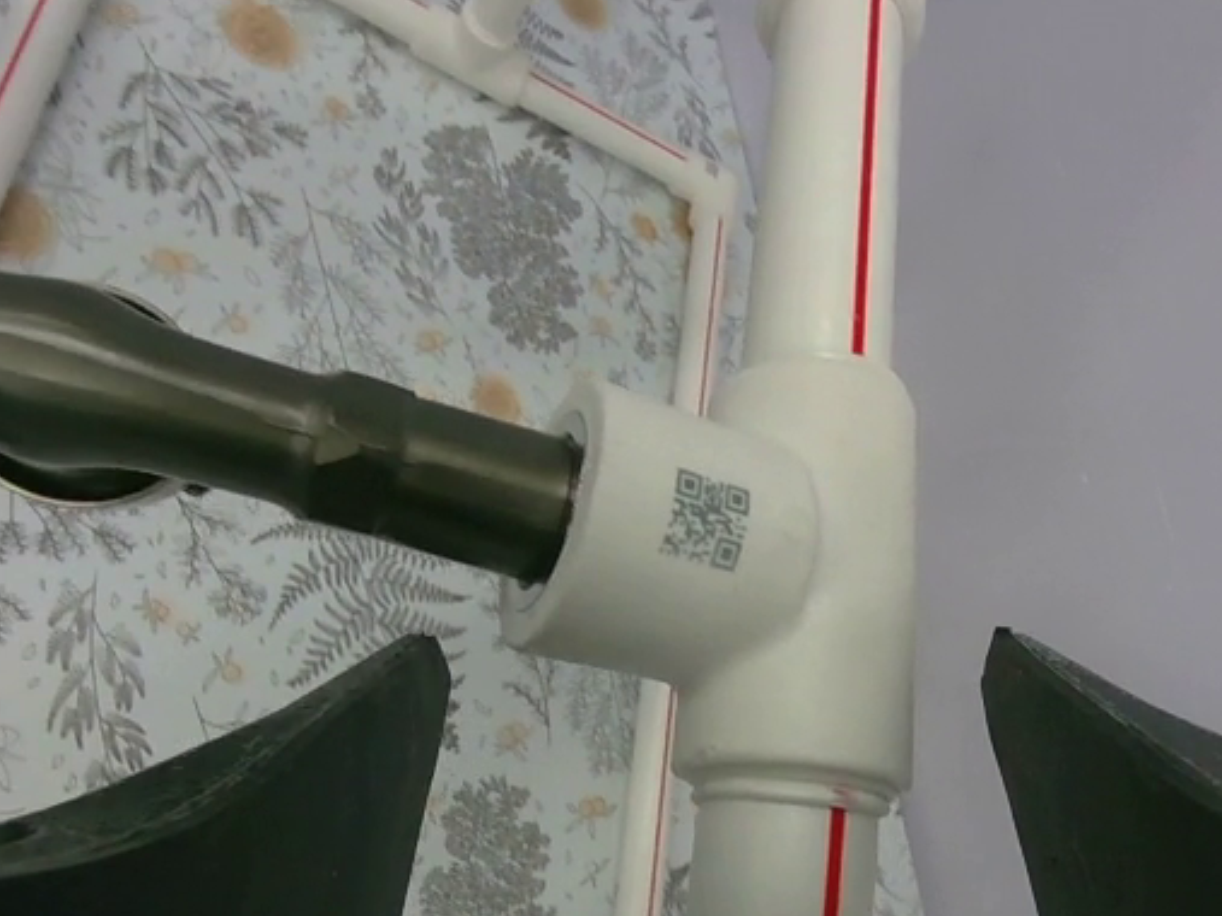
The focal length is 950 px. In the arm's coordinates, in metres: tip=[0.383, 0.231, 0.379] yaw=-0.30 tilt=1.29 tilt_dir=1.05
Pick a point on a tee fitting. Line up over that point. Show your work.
Tee fitting: at (733, 533)
Spot straight below the gripper: (715, 659)
Offset right in the image ~ -0.018 m
Offset up in the image ~ 0.009 m
Image right, in the arm's axes = (cos(yaw), sin(yaw)) = (cos(-0.30), sin(-0.30)) = (0.955, -0.296)
Image up, in the arm's axes = (-sin(yaw), cos(yaw)) = (0.296, 0.955)
Move = offset right * image right + offset up * image up = -0.018 * (0.955, -0.296) + 0.009 * (0.296, 0.955) = (-0.015, 0.014) m
Target = tip + move = (0.383, 0.231) + (-0.015, 0.014) = (0.368, 0.245) m
Distance to move = sqrt((-0.015)**2 + 0.014**2) = 0.021 m
Lined up to begin with (within 0.02 m)? 0.021 >= 0.02, so no
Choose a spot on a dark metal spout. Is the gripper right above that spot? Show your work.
Dark metal spout: at (254, 427)
Spot straight below the gripper: (715, 659)
Offset right in the image ~ -0.072 m
Offset up in the image ~ 0.016 m
Image right, in the arm's axes = (cos(yaw), sin(yaw)) = (cos(-0.30), sin(-0.30)) = (0.955, -0.296)
Image up, in the arm's axes = (-sin(yaw), cos(yaw)) = (0.296, 0.955)
Move = offset right * image right + offset up * image up = -0.072 * (0.955, -0.296) + 0.016 * (0.296, 0.955) = (-0.064, 0.037) m
Target = tip + move = (0.383, 0.231) + (-0.064, 0.037) = (0.319, 0.268) m
Distance to move = sqrt((-0.064)**2 + 0.037**2) = 0.074 m
Lined up (within 0.02 m)? 0.074 >= 0.02, so no
